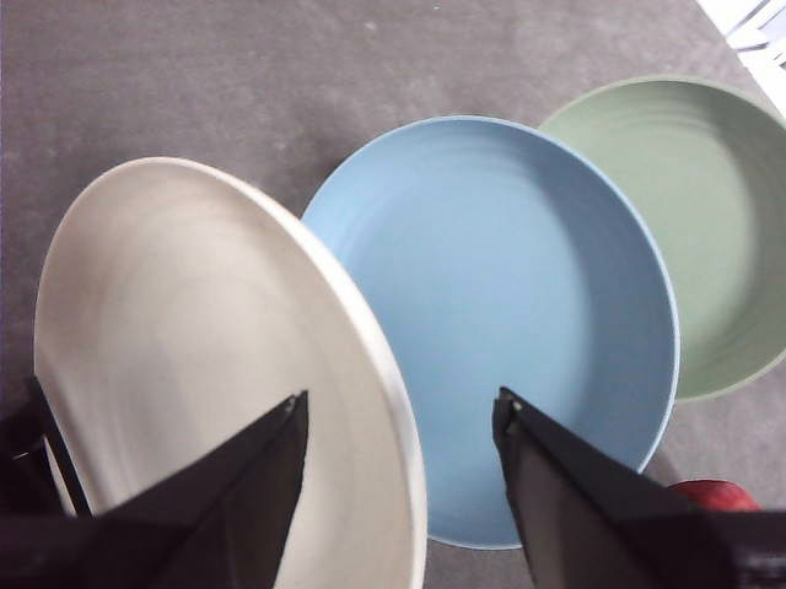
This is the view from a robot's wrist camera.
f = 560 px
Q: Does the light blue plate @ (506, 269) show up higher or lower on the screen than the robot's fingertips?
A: Higher.
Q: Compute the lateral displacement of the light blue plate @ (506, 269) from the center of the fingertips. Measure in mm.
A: 50 mm right.
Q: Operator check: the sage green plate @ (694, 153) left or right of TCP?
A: Right.
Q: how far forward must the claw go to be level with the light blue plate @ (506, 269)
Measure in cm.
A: 14.0 cm.
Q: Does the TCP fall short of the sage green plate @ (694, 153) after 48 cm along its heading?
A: Nope.
